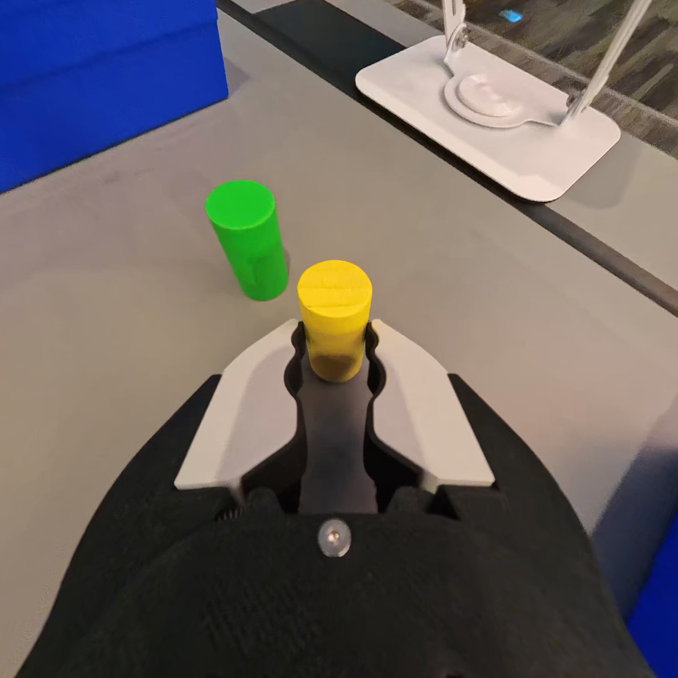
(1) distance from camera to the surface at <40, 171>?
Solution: 20.5 centimeters.
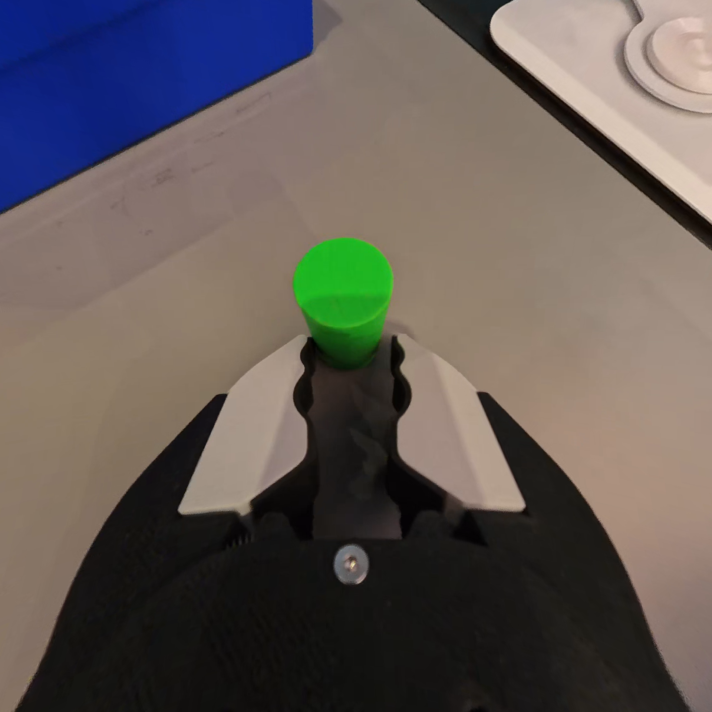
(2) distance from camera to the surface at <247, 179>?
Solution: 17.6 centimeters.
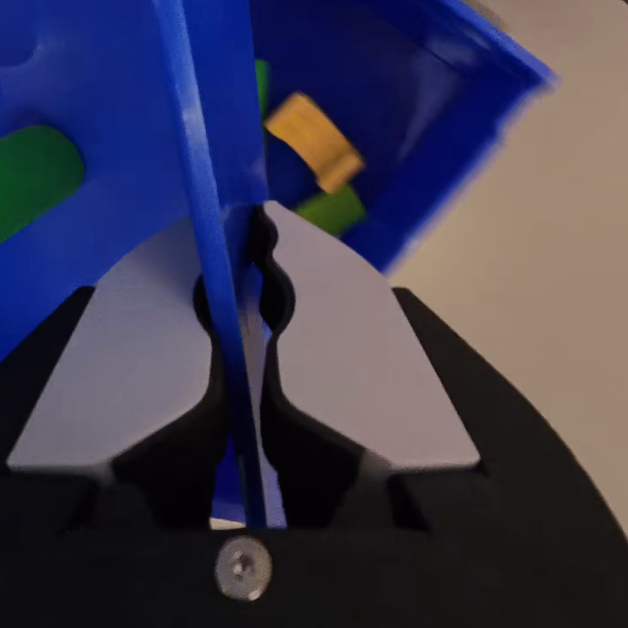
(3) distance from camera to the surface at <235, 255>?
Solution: 9.5 centimeters.
